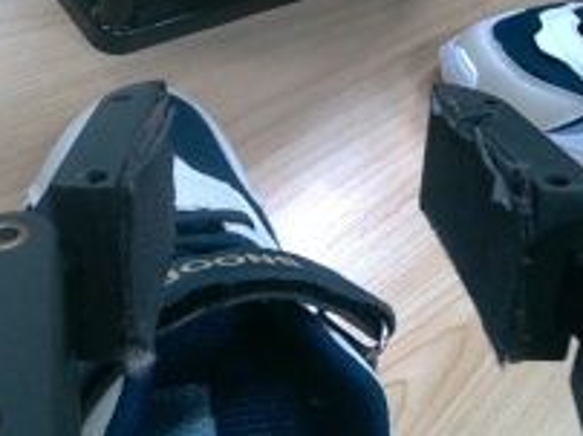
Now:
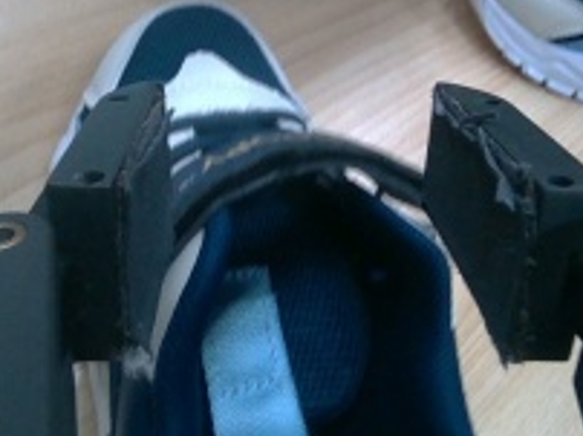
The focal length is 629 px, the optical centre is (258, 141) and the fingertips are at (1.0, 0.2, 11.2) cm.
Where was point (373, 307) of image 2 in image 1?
[313, 433]
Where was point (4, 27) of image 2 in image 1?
out of view
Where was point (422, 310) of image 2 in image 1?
out of view
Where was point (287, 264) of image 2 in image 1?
[228, 382]
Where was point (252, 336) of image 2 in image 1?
out of view
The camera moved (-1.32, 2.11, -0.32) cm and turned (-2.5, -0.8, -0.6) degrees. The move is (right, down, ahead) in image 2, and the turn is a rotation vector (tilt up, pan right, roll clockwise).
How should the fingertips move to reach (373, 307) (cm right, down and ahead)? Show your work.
Match in image 1: (313, 433)
Lens distortion: small
Without the rotation = (313, 433) rotated by (2.5, 0.8, 0.6) degrees = (318, 401)
Disparity in y = 401 - 307 = 94 px
Pixels from centre = 401 - 141 = 260 px
Depth = (focal length * move down - pixels from centre * move ahead) / disparity = (629 * 2.11 - 260 * (-0.32)) / 94 = (1327.19 - (-83.2)) / 94 = 1410.39 / 94 = 15.0 cm
Right of the camera = (x - centre x) * depth / focal length = (373 - 258) * 15.0 / 629 = 2.7 cm
Down from the camera = (y - centre y) * depth / focal length = (307 - 141) * 15.0 / 629 = 4.0 cm
From the fingertips = (right, down, depth) - fingertips = (2.7, 4.0, 15.0) - (1.0, 0.2, 11.2) = (1.7, 3.8, 3.8) cm
Would closing now pinch that exact spot? no
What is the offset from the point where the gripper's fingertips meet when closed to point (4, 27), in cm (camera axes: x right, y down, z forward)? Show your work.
Match in image 1: out of view, so can't triangulate
Depth by eye: about 25.2 cm
Right of the camera = (x - centre x) * depth / focal length = (4 - 258) * 25.2 / 629 = -10.2 cm
Down from the camera = (y - centre y) * depth / focal length = (27 - 141) * 25.2 / 629 = -4.6 cm
From the fingertips = (right, down, depth) - fingertips = (-10.2, -4.6, 25.2) - (1.0, 0.2, 11.2) = (-11.2, -4.8, 14.0) cm
Would closing now pinch that exact spot? no
